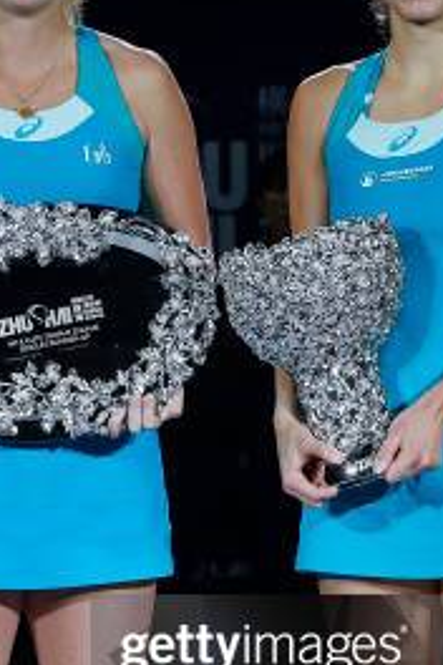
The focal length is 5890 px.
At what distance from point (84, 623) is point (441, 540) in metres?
0.51

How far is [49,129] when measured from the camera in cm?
819

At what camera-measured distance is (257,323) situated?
8134mm

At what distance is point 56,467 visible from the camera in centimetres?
815

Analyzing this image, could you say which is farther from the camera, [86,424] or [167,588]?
[167,588]

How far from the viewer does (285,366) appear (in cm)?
824

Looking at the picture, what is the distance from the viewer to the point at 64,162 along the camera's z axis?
8175 millimetres

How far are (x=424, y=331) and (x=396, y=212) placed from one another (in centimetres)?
17

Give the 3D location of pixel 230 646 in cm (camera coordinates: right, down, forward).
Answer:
(1, 44, 823)

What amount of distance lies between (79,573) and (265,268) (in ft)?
1.63

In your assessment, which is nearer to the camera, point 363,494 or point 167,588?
point 363,494

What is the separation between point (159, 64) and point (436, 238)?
521 millimetres

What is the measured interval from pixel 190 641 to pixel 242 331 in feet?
1.47

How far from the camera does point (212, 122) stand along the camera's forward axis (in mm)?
20559

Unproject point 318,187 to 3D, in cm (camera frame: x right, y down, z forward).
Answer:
(14, -21, 838)

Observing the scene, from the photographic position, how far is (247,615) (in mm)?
8277

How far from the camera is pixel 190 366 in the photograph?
26.7 ft

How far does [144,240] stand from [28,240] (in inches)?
7.2

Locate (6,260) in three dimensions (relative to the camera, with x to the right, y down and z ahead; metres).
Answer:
(-0.29, -0.10, 7.96)

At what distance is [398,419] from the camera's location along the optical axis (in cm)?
798
